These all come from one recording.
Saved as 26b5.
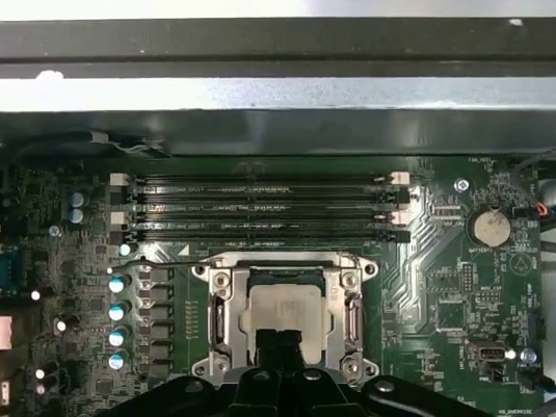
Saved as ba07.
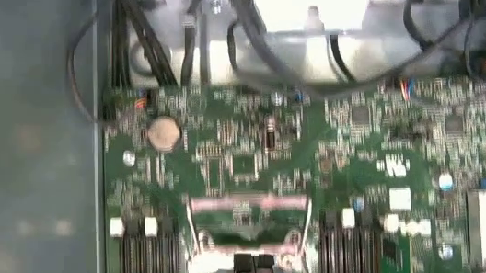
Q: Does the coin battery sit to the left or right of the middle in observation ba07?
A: Left.
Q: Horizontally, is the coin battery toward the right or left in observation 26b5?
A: Right.
